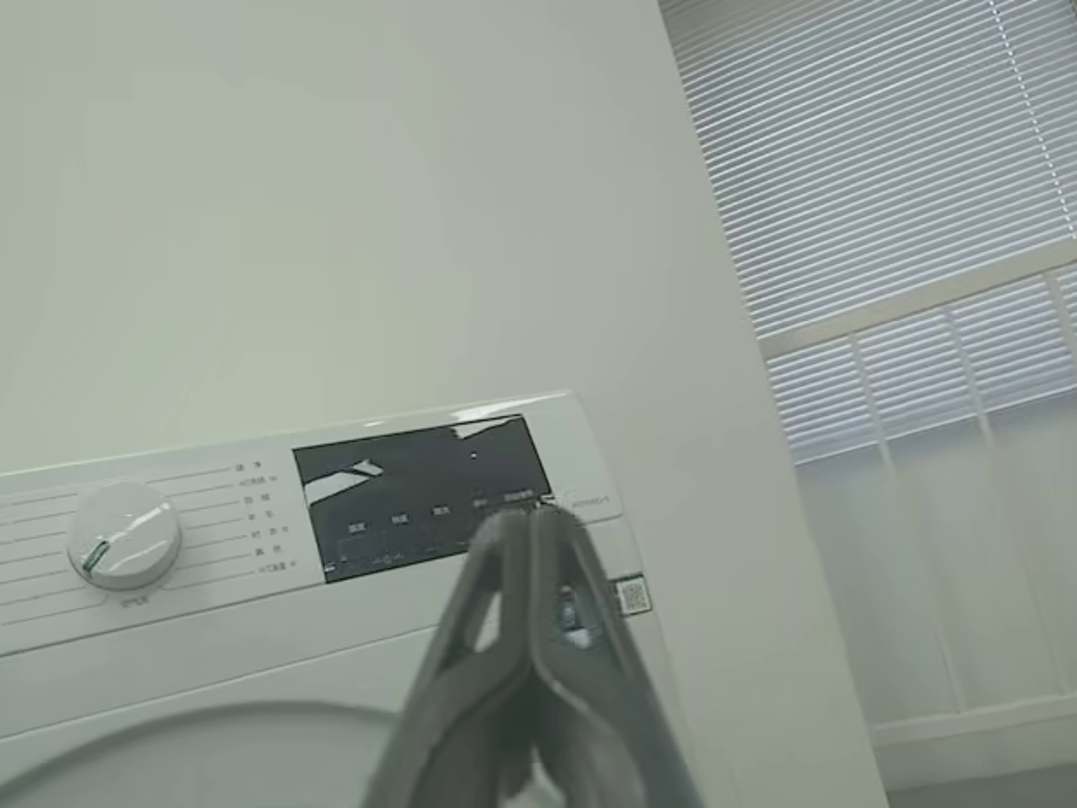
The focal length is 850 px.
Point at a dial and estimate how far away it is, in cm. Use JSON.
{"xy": [125, 534], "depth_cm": 43.8}
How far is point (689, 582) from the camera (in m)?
1.223
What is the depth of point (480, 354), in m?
1.070
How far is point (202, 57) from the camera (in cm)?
96.2
